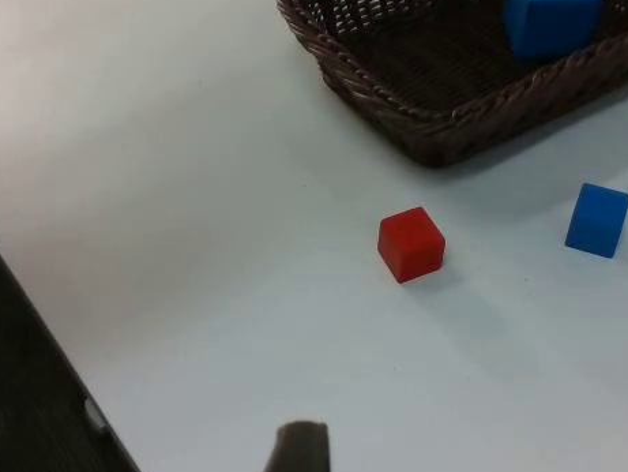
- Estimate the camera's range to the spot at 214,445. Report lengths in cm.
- The camera is 42.4 cm from the spot at 214,445.
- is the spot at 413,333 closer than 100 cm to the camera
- Yes.
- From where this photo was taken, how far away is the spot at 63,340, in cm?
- Roughly 46.9 cm.
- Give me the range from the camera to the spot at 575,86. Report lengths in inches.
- About 21.7 in from the camera.
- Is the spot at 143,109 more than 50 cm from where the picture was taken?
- Yes.
